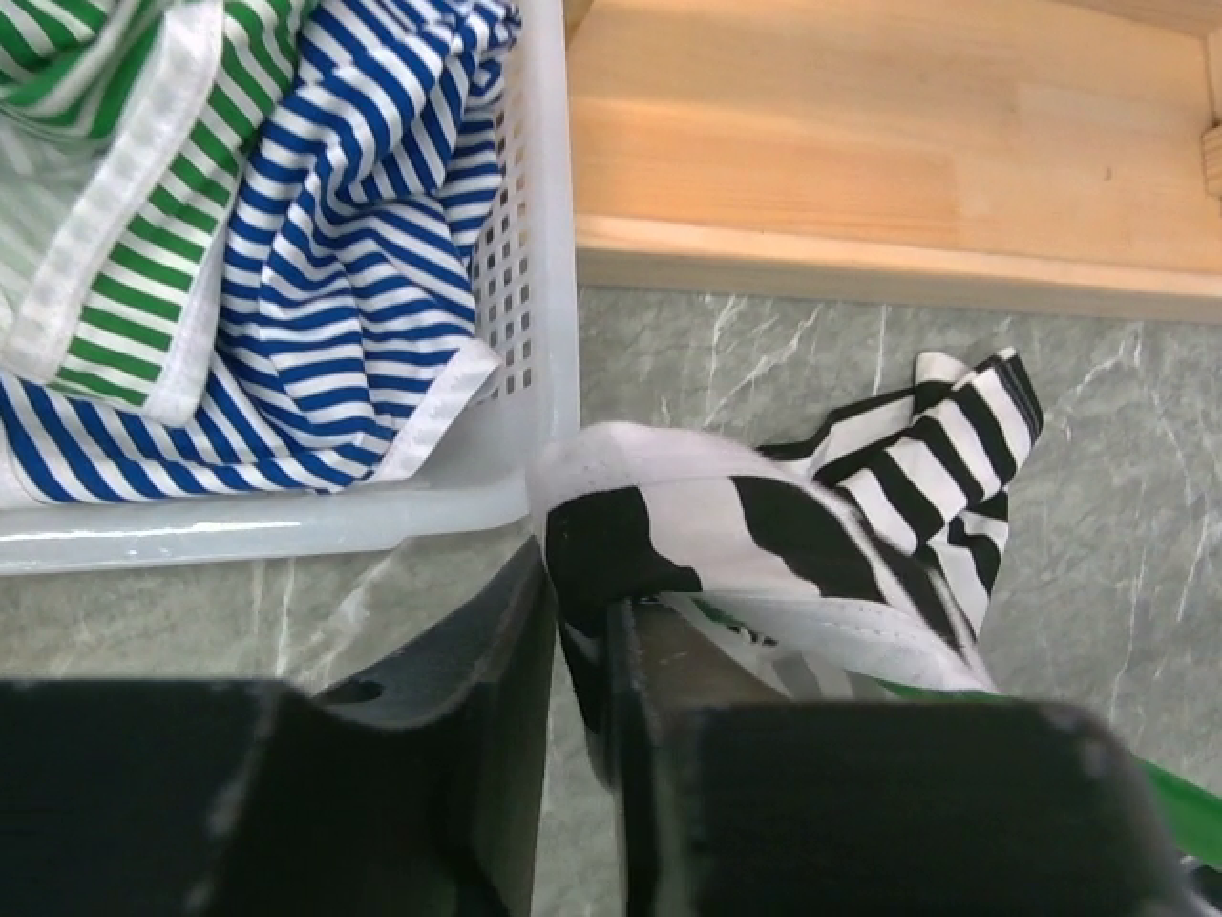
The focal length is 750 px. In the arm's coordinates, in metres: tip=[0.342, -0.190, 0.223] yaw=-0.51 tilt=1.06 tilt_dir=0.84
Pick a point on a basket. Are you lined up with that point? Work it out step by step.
Basket: at (468, 488)
Spot straight below the gripper: (435, 560)
Gap right in the image ~ -0.004 m
Gap up in the image ~ 0.023 m
Image right, in the arm's axes = (cos(yaw), sin(yaw)) = (cos(-0.51), sin(-0.51)) = (0.873, -0.488)
Image up, in the arm's axes = (-sin(yaw), cos(yaw)) = (0.488, 0.873)
Move = gap right * image right + gap up * image up = -0.004 * (0.873, -0.488) + 0.023 * (0.488, 0.873) = (0.008, 0.022) m
Target = tip + move = (0.342, -0.190) + (0.008, 0.022) = (0.350, -0.168) m
Distance to move = sqrt(0.008**2 + 0.022**2) = 0.023 m
Lined up (within 0.02 m)? 0.023 >= 0.02, so no
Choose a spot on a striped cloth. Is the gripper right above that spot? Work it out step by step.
Striped cloth: at (350, 358)
Spot straight below the gripper: (435, 560)
Gap right in the image ~ -0.044 m
Gap up in the image ~ 0.060 m
Image right, in the arm's axes = (cos(yaw), sin(yaw)) = (cos(-0.51), sin(-0.51)) = (0.873, -0.488)
Image up, in the arm's axes = (-sin(yaw), cos(yaw)) = (0.488, 0.873)
Move = gap right * image right + gap up * image up = -0.044 * (0.873, -0.488) + 0.060 * (0.488, 0.873) = (-0.009, 0.074) m
Target = tip + move = (0.342, -0.190) + (-0.009, 0.074) = (0.333, -0.116) m
Distance to move = sqrt((-0.009)**2 + 0.074**2) = 0.075 m
Lined up (within 0.02 m)? 0.075 >= 0.02, so no
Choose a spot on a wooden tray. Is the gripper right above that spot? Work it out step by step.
Wooden tray: at (892, 151)
Spot straight below the gripper: (435, 560)
Gap right in the image ~ 0.259 m
Gap up in the image ~ 0.247 m
Image right, in the arm's axes = (cos(yaw), sin(yaw)) = (cos(-0.51), sin(-0.51)) = (0.873, -0.488)
Image up, in the arm's axes = (-sin(yaw), cos(yaw)) = (0.488, 0.873)
Move = gap right * image right + gap up * image up = 0.259 * (0.873, -0.488) + 0.247 * (0.488, 0.873) = (0.347, 0.089) m
Target = tip + move = (0.342, -0.190) + (0.347, 0.089) = (0.689, -0.101) m
Distance to move = sqrt(0.347**2 + 0.089**2) = 0.358 m
Lined up (within 0.02 m)? 0.358 >= 0.02, so no
